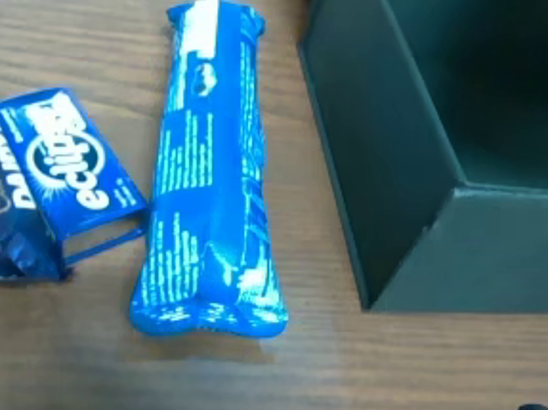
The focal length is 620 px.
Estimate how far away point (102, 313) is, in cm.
23.9
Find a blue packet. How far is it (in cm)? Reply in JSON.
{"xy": [207, 281], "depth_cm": 22.1}
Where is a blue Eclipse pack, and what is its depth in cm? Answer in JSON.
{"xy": [92, 206], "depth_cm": 24.1}
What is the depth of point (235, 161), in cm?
24.3
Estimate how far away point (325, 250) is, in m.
0.276
